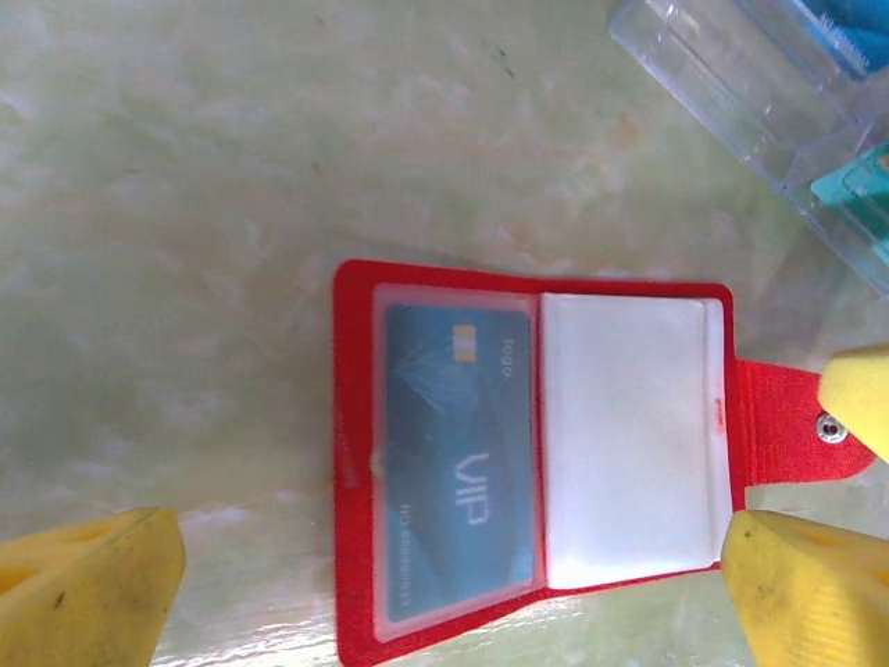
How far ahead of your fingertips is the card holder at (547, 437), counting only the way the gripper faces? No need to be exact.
Roughly 3 inches.
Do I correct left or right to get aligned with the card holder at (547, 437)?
Right.
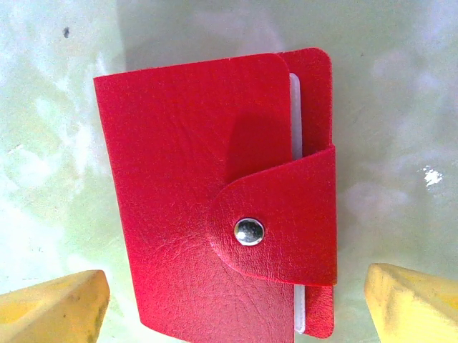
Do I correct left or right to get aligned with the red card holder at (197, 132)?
Left.
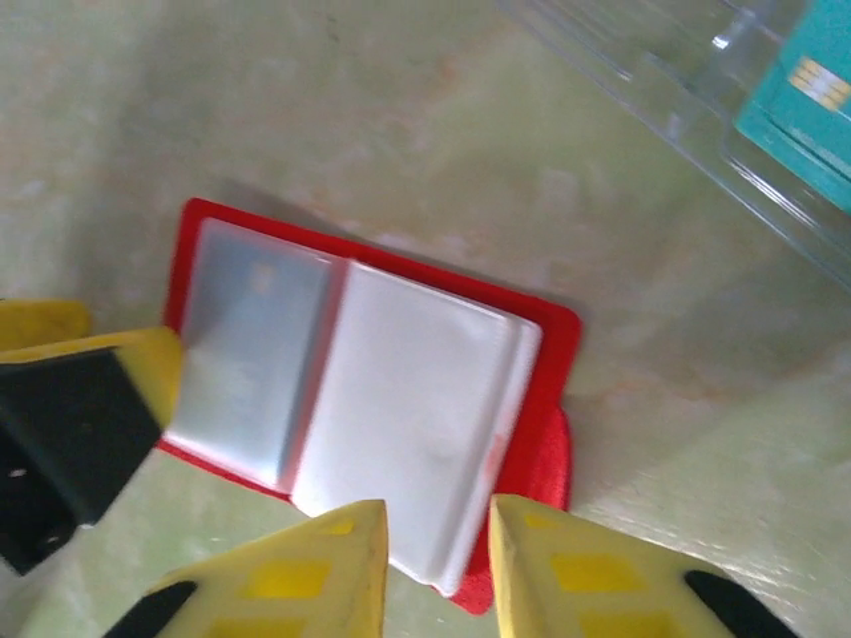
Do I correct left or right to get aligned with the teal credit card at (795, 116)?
Right.
